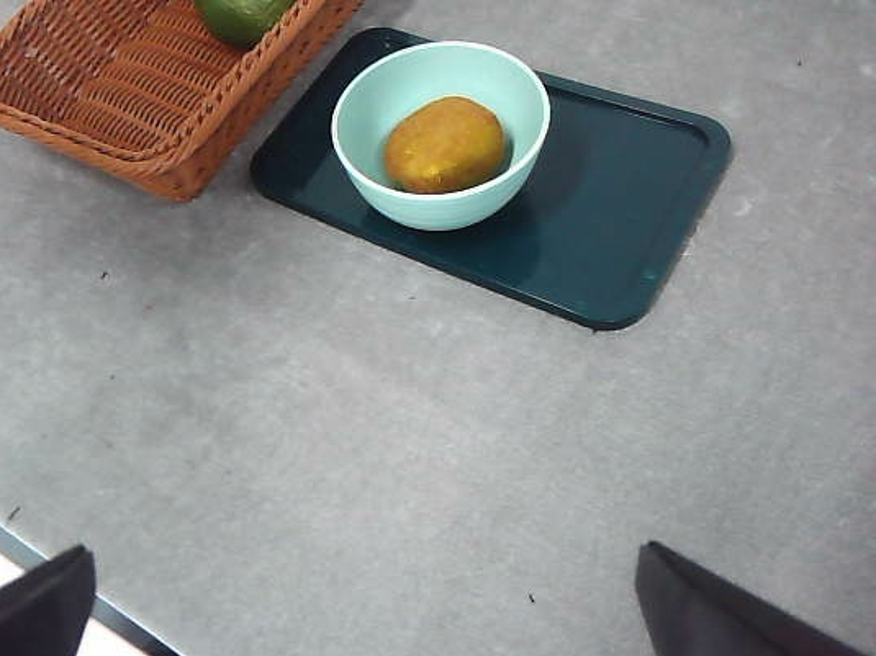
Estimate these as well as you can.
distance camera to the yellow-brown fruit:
16.4 inches
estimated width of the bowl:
4.7 inches
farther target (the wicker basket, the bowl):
the wicker basket
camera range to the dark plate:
17.1 inches
